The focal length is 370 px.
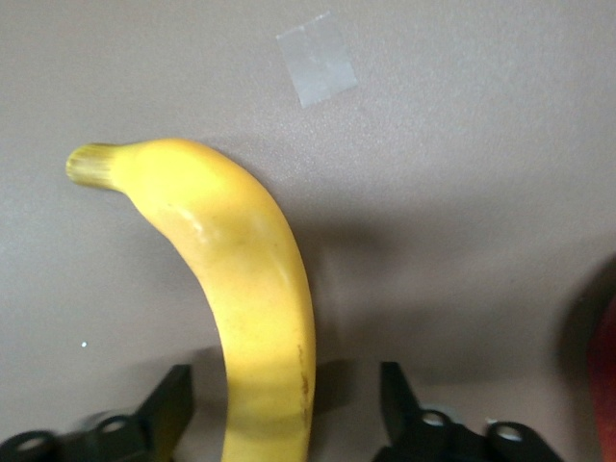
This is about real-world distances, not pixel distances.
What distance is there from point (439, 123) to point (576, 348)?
10.8 cm

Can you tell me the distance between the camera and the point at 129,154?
0.137 meters

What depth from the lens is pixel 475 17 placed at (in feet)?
0.451

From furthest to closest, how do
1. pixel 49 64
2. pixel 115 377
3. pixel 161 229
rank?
pixel 115 377, pixel 49 64, pixel 161 229

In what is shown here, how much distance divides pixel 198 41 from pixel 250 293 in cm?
10.1

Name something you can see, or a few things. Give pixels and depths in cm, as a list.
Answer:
- banana (245,290): 12.5 cm

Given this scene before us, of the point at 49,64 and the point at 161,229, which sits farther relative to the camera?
the point at 49,64

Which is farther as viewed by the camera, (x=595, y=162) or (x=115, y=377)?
(x=115, y=377)

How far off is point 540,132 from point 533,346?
87 mm

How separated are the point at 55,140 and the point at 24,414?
0.434 feet

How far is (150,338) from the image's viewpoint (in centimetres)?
16.9

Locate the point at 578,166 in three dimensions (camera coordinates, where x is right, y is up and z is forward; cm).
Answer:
(10.4, 2.6, 14.3)

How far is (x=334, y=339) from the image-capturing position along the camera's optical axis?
0.162 meters

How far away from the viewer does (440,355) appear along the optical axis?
0.159 metres

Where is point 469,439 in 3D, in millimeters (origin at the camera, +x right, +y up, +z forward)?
(45, -58, 106)

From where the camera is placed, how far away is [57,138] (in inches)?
6.18

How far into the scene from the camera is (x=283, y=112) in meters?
0.149

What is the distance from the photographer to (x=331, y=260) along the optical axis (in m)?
0.157
